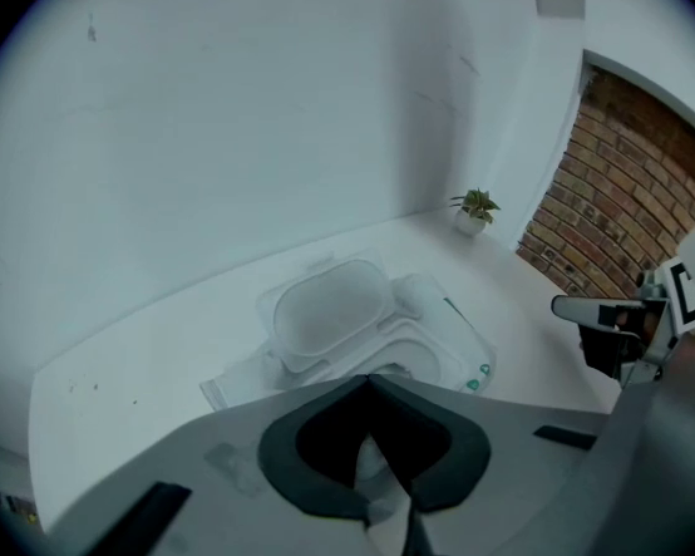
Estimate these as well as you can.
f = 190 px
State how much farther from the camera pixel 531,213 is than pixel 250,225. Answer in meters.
Around 0.336 m.
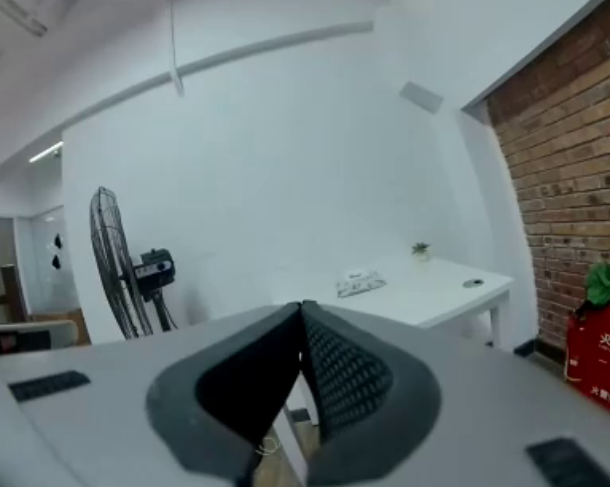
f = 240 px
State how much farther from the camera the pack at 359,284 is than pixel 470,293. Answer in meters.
Around 0.321 m.
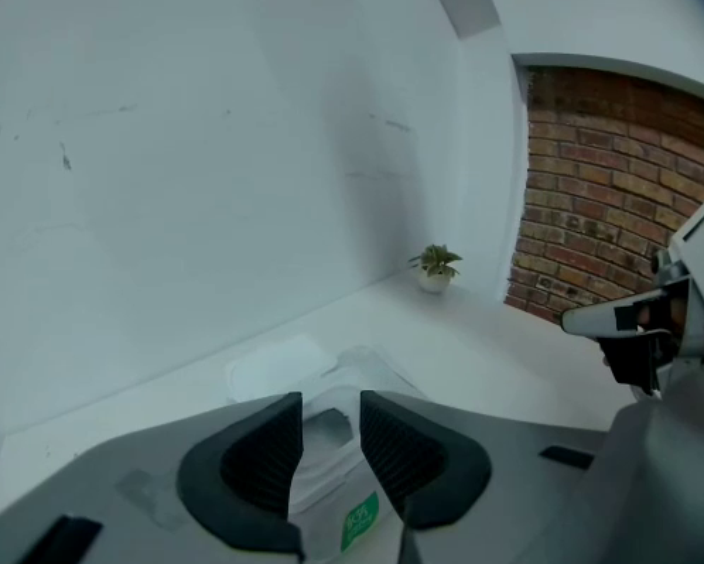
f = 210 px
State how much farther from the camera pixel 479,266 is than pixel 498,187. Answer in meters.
Around 0.104 m.
